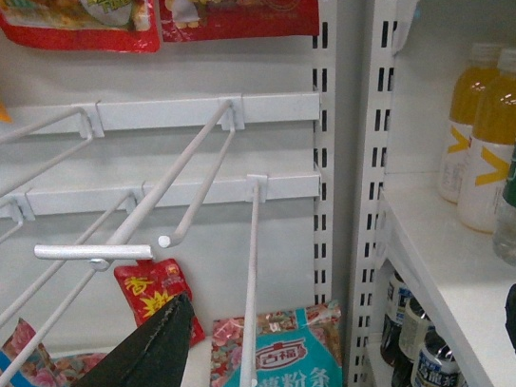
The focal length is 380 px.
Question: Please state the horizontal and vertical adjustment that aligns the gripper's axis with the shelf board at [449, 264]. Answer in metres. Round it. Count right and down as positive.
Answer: 0.13, 0.16

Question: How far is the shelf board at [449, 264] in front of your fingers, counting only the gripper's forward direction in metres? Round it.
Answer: 0.23

